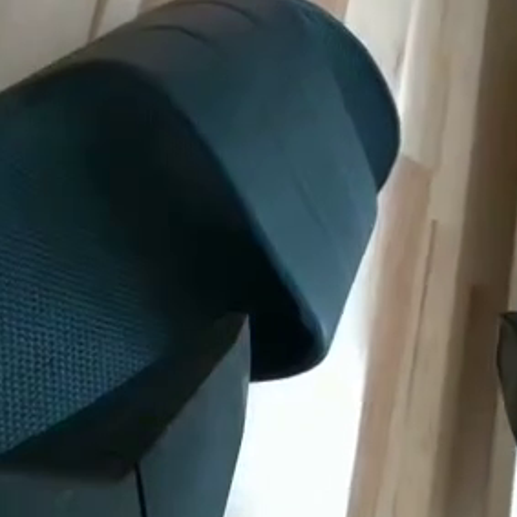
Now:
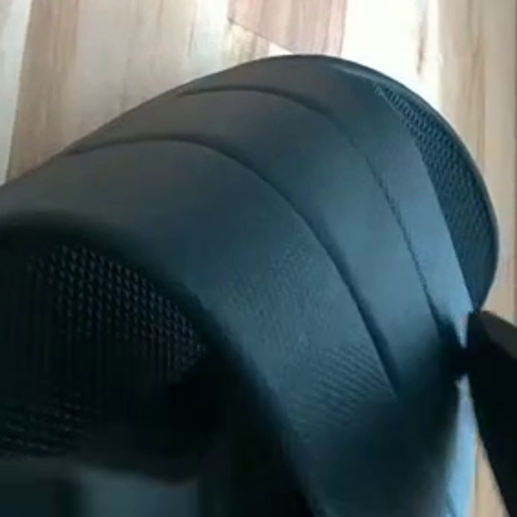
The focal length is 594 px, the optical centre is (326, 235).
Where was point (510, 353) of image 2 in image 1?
on the gripper
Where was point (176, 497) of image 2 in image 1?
on the gripper
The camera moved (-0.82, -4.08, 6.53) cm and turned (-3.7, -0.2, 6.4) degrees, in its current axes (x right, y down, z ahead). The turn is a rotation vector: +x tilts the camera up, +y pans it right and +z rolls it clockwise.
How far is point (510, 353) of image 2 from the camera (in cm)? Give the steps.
Same point in image 1: it moves with the camera, so can't triangulate
Depth ≈ 8.6 cm
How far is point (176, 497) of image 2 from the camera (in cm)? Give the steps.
Same point in image 1: it moves with the camera, so can't triangulate
Depth ≈ 5.0 cm
